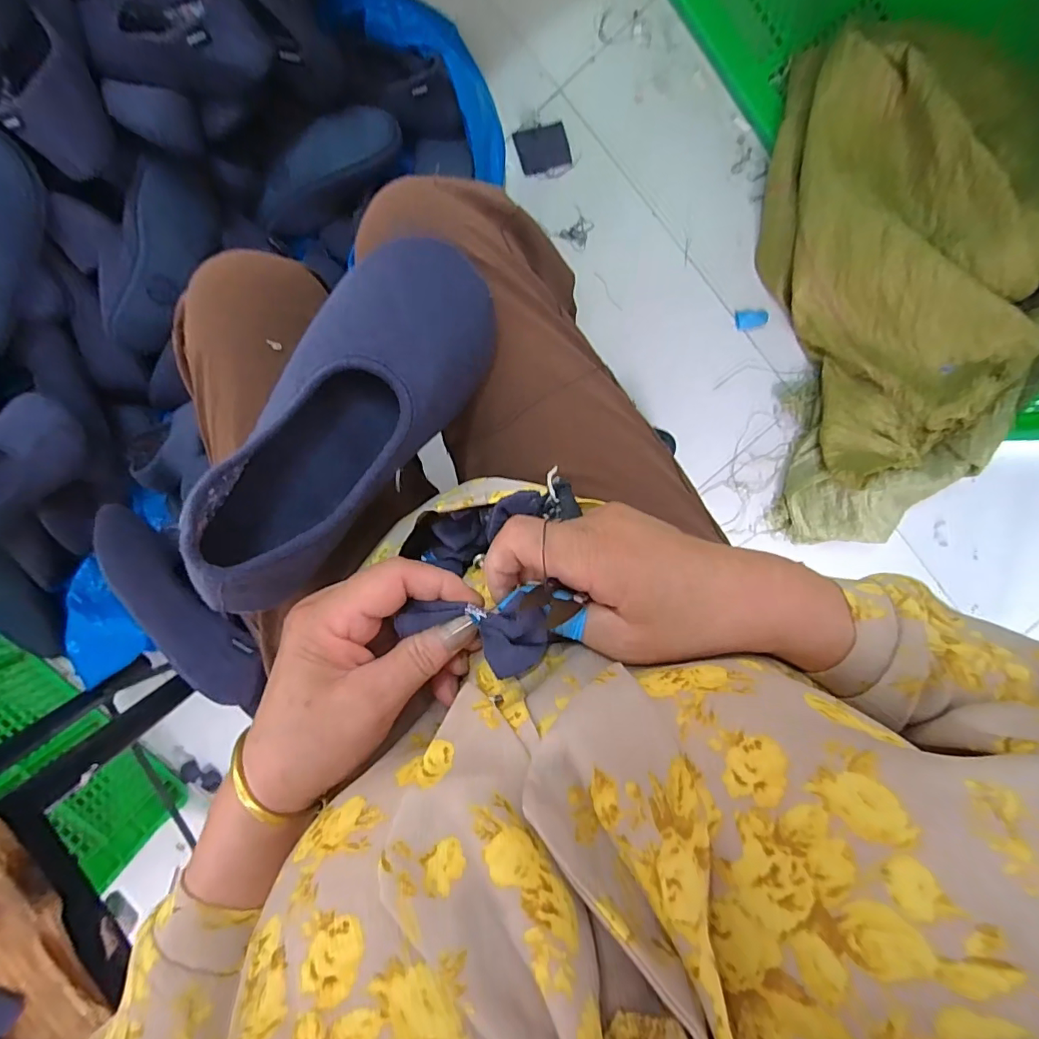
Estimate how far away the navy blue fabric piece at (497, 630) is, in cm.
23.4
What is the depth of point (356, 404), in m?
0.249
